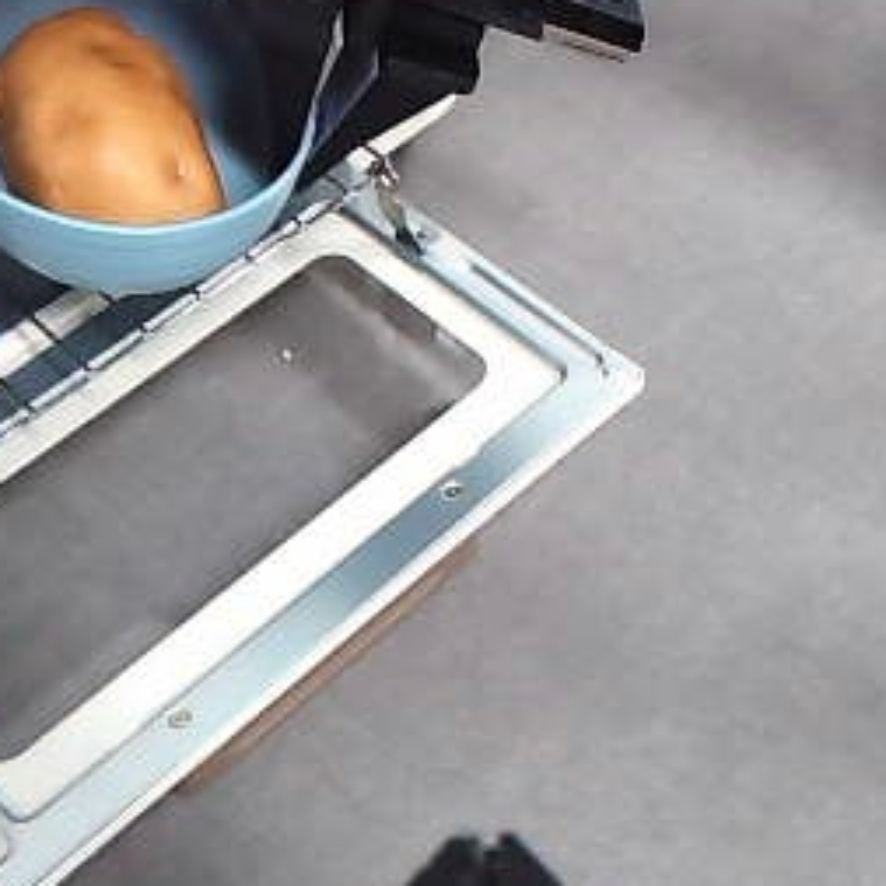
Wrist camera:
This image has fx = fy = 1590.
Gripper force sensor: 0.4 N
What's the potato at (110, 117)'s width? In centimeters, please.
roughly 6.5cm
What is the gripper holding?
The gripper isn't holding or touching anything.
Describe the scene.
A small appliance with a metal-framed glass door hanging open stands on a plain grey surface. At the top left, a light-blue bowl holds a brown, potato-like item near the appliance's opening. The dark tip of the gripper shows at the bottom edge.
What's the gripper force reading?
0.4 N
